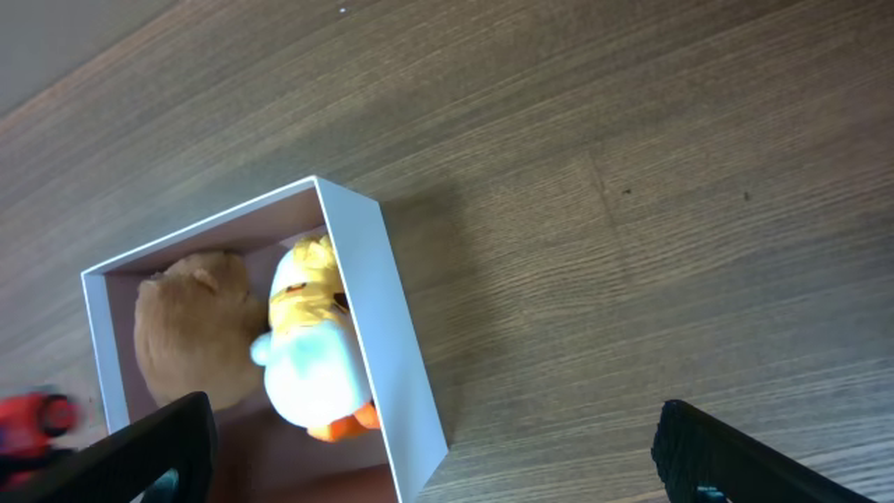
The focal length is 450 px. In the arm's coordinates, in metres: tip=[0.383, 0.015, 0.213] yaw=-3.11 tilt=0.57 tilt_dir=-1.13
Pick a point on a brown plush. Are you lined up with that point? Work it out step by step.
Brown plush: pixel (200, 313)
Going straight down, the gripper lands at: (525, 328)
Offset right in the picture ~ -0.201 m
Offset up in the picture ~ 0.010 m
Picture right, in the arm's axes = (cos(yaw), sin(yaw)) = (cos(-3.11), sin(-3.11)) = (-1.000, -0.032)
Picture up, in the arm's axes = (-sin(yaw), cos(yaw)) = (0.032, -1.000)
Move = offset right * picture right + offset up * picture up = -0.201 * (-1.000, -0.032) + 0.010 * (0.032, -1.000) = (0.201, -0.004) m
Goal = tip + move = (0.383, 0.015) + (0.201, -0.004) = (0.584, 0.011) m
Length of the move = sqrt(0.201**2 + (-0.004)**2) = 0.201 m
Lined up (within 0.02 m)? 0.201 >= 0.02, so no
